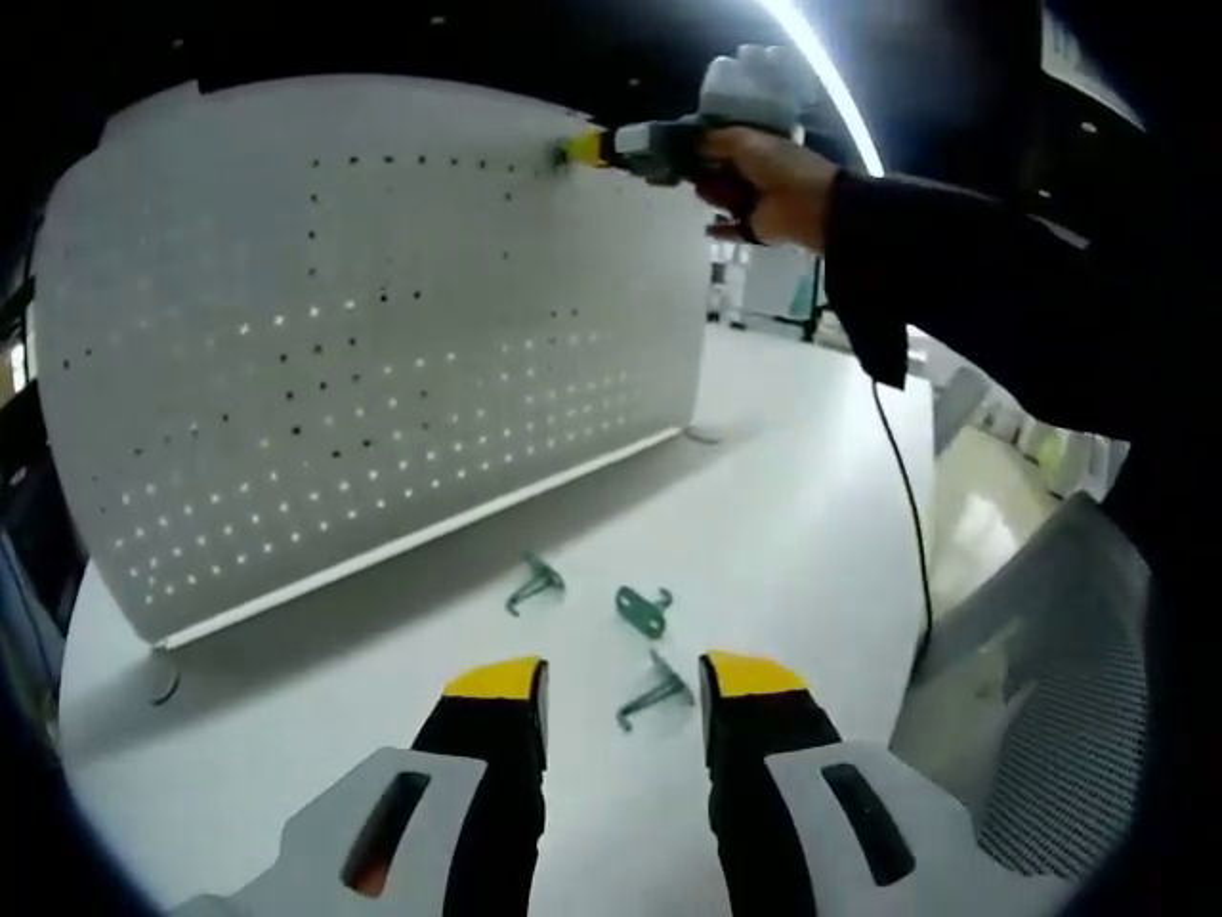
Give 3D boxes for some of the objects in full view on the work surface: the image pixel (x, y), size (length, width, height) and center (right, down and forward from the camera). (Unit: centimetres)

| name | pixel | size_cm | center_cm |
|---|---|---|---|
| green plastic hook | [648, 618] | [4.3, 3.7, 2.2] | [3.0, 10.2, 26.1] |

